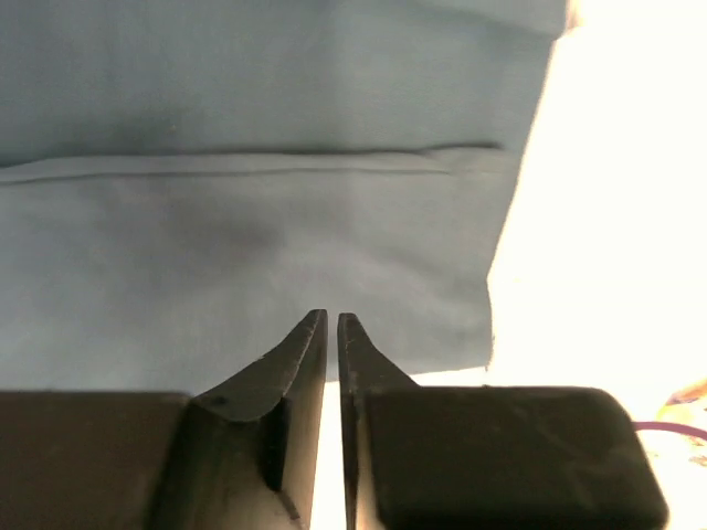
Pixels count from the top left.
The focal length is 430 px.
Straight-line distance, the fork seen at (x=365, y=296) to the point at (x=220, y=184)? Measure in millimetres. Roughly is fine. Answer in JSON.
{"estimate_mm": null}
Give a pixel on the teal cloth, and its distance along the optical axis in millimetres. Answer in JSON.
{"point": [255, 221], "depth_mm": 177}
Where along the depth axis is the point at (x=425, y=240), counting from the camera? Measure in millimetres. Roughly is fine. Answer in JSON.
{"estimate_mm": 216}
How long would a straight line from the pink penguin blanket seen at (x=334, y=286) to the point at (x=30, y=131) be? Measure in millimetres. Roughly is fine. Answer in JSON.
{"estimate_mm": null}
